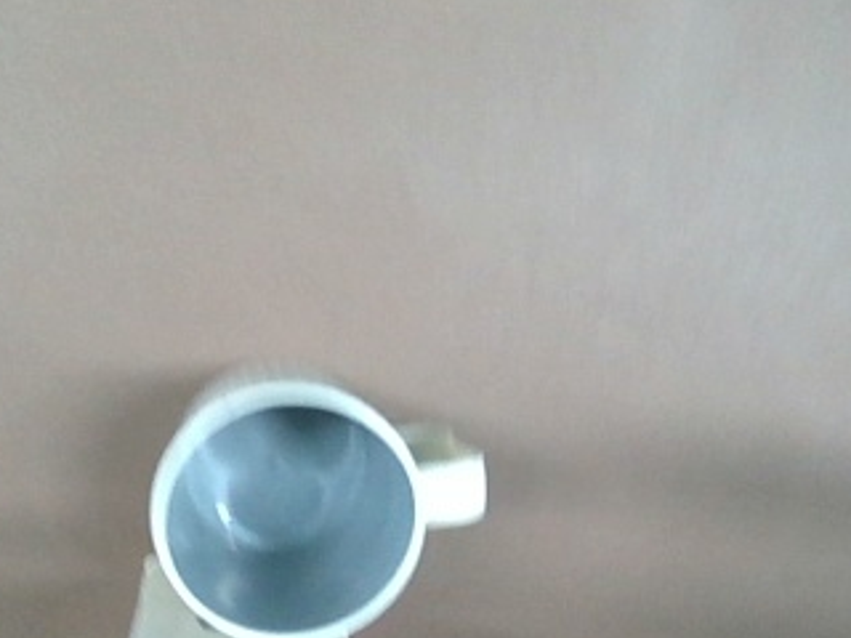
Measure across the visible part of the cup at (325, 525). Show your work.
Real size ≈ 8.5 cm
Opposite edges: (160, 461), (417, 562)
Size in pixels = sqrt((417 - 160)^2 + (562 - 461)^2) = 276 px
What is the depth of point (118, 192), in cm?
37.9
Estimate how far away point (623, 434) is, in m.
0.428
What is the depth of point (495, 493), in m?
0.423
